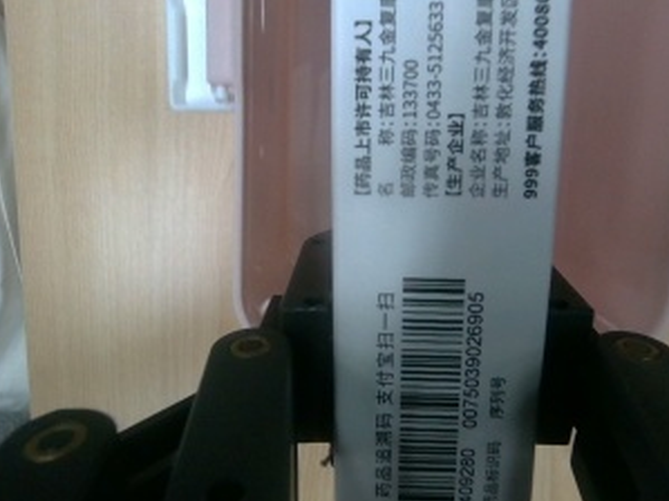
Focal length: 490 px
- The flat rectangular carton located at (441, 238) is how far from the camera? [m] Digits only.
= 0.069
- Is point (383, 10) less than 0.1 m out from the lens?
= Yes
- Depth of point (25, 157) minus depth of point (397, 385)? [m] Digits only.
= 0.210
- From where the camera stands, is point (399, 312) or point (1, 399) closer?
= point (399, 312)
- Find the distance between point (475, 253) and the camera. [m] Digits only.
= 0.069
